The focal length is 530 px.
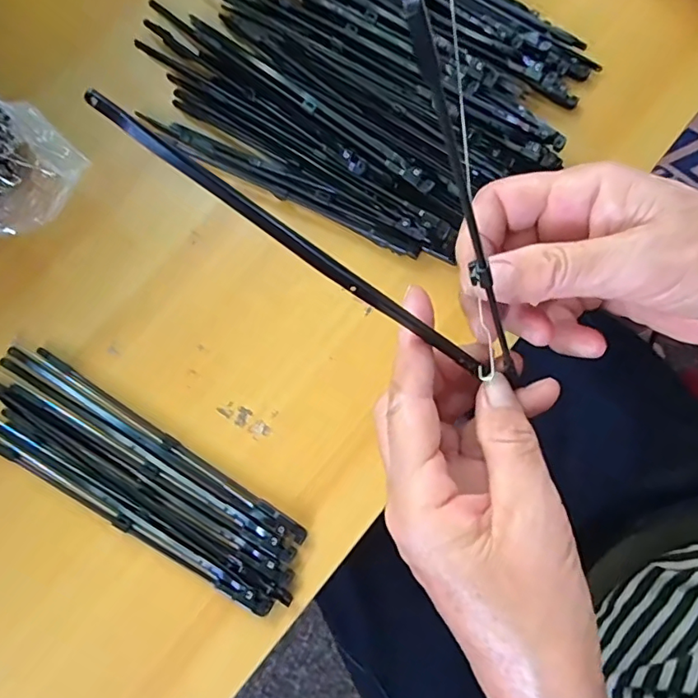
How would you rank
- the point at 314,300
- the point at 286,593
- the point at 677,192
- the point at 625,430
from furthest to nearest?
the point at 625,430, the point at 314,300, the point at 286,593, the point at 677,192

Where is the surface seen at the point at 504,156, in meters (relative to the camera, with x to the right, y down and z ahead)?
(0.088, -0.109, 0.299)

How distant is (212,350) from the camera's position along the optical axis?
0.291 m

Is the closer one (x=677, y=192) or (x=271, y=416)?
(x=677, y=192)

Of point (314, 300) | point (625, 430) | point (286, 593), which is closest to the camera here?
point (286, 593)

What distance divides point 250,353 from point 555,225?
0.166 meters

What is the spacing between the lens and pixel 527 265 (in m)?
0.201

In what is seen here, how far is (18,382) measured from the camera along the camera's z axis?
286 millimetres

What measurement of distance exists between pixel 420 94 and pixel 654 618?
31.6 cm

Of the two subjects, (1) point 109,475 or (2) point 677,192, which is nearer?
(2) point 677,192

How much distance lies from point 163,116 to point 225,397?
177mm

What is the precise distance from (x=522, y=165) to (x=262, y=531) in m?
0.241

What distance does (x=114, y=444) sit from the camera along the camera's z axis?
27.7 centimetres

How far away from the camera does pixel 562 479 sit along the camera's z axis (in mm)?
394

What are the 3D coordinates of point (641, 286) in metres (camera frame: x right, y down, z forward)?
(0.106, -0.023, 0.192)

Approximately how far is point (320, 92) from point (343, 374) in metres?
0.163

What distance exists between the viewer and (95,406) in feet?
0.929

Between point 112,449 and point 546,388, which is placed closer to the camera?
point 546,388

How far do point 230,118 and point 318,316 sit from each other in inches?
5.16

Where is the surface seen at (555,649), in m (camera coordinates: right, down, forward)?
(0.064, 0.093, 0.165)

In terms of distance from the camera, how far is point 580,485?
388 millimetres

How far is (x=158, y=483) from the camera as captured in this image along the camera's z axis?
0.271 m

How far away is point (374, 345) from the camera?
0.291 m
